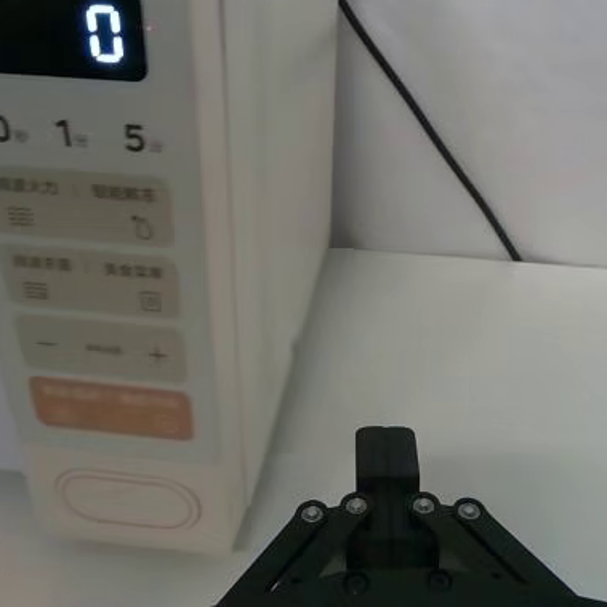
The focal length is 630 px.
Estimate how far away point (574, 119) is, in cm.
45.8
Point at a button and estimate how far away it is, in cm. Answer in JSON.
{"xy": [122, 498], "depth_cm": 24.5}
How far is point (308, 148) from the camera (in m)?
0.350
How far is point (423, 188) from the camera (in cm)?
50.1
